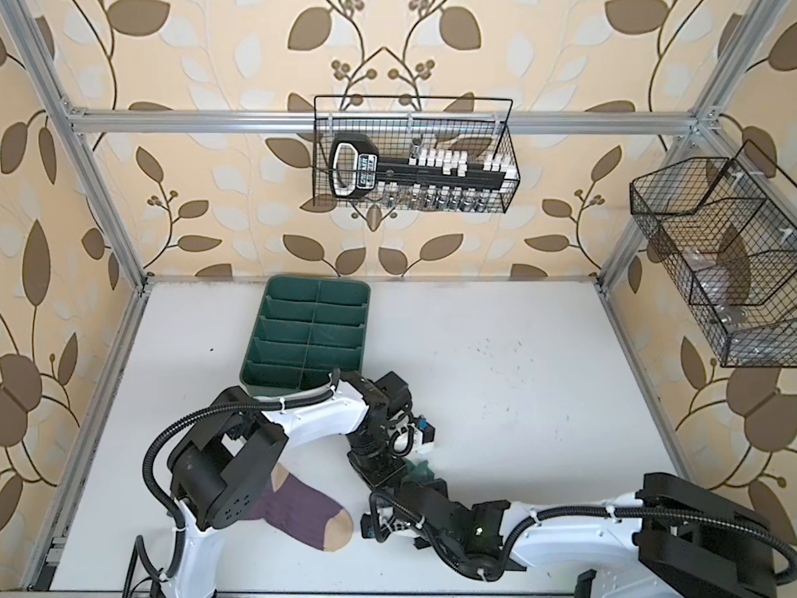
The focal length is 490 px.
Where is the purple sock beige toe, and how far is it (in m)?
(303, 510), 0.860 m
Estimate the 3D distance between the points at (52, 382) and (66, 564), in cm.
32.2
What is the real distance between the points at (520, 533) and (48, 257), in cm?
91.0
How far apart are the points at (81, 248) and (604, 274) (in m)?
1.222
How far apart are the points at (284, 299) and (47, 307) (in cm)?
45.6
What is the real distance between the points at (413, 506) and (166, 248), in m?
0.868
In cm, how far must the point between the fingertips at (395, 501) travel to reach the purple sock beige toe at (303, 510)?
16.2
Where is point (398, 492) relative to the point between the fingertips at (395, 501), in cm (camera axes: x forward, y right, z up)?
-1.6, 0.4, 2.2
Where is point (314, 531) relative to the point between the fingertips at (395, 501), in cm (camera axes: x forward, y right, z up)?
-1.6, -14.1, -4.6
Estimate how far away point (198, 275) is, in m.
1.255
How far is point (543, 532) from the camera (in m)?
0.562
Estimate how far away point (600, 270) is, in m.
1.241
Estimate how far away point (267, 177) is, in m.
1.042
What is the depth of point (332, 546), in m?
0.827
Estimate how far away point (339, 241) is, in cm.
118.1
